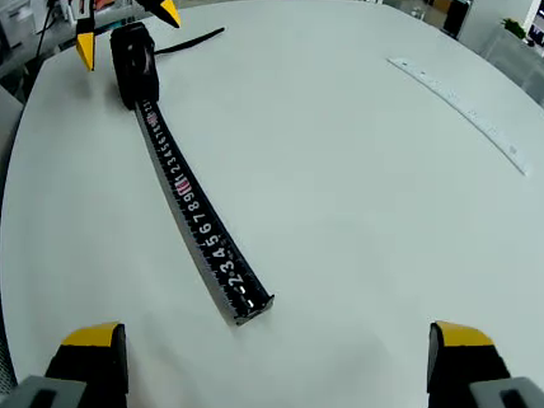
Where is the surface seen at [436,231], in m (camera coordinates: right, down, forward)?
(0.136, 0.024, 0.192)

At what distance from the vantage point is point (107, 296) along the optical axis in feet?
0.475

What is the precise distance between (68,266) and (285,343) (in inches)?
6.33

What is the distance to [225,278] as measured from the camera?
0.483ft

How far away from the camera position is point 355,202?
0.203 metres

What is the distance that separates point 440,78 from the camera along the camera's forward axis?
381 mm

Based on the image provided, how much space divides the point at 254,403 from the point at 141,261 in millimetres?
114

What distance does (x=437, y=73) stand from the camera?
0.395 m

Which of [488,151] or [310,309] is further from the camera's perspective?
[488,151]

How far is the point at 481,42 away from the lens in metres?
3.014

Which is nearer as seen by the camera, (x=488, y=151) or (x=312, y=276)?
(x=312, y=276)

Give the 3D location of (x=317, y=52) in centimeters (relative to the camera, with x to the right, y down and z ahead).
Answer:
(6.8, -23.3, 36.4)

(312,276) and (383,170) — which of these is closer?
(312,276)

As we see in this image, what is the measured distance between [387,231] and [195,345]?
0.154 meters

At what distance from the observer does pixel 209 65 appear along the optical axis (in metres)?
0.316

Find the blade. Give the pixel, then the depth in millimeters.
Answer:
(200, 229), 167 millimeters

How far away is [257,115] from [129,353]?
0.231 meters

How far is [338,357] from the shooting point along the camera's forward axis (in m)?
0.137
